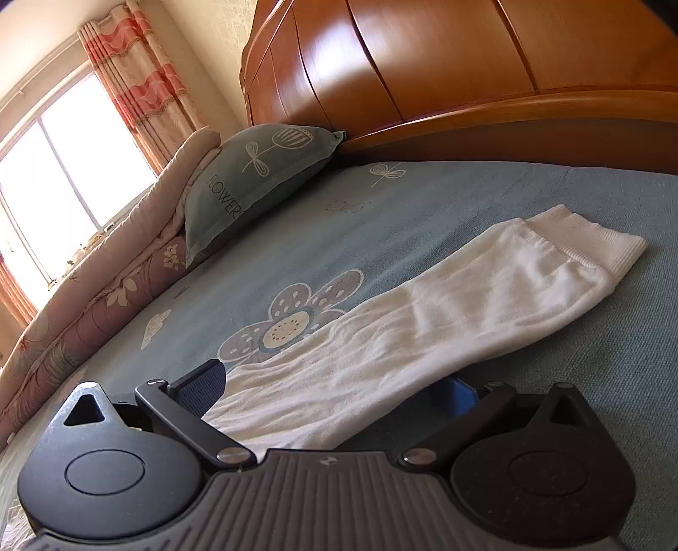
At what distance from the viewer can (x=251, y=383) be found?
0.224 m

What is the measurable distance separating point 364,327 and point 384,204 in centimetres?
23.2

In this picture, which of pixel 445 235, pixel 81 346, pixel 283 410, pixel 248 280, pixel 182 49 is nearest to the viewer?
pixel 283 410

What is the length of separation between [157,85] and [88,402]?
8.458 feet

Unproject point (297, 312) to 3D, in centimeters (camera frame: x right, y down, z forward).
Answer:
(-2.8, 1.9, 29.0)

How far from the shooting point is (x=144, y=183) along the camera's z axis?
210.7cm

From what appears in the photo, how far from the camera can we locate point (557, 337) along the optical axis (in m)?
0.116

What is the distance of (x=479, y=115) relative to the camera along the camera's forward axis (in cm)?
29.7

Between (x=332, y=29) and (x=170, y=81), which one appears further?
(x=170, y=81)

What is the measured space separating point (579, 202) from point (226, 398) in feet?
1.032

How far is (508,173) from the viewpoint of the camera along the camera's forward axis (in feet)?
0.907

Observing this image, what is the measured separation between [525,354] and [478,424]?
7.7cm

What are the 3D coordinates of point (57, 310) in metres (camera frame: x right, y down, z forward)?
(-0.797, 0.057, 0.676)

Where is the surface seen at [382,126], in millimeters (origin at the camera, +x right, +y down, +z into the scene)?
(99, -300, 517)

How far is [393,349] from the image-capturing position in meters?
0.172

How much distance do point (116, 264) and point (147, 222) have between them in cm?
15.0

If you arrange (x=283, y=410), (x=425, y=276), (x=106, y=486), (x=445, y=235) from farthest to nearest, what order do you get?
(x=445, y=235), (x=425, y=276), (x=283, y=410), (x=106, y=486)

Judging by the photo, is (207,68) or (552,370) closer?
(552,370)

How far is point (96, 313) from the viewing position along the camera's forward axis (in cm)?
72.0

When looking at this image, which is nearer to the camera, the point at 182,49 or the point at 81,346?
the point at 81,346

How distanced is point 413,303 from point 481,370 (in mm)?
80

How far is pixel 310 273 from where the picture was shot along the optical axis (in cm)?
34.0

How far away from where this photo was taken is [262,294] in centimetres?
36.9
